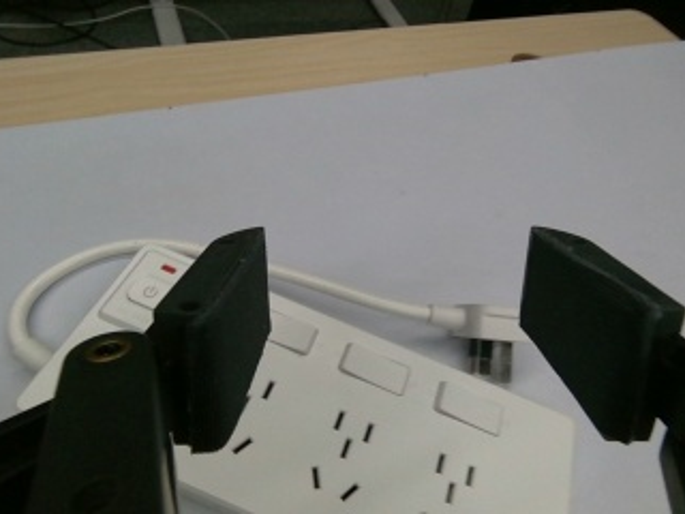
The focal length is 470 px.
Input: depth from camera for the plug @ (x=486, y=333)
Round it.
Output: 0.21m
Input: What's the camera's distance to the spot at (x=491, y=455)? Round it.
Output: 0.19m
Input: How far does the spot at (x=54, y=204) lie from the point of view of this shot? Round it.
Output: 0.25m
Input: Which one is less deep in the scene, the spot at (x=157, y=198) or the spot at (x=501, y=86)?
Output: The spot at (x=157, y=198)
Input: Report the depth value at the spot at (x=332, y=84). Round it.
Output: 0.38m
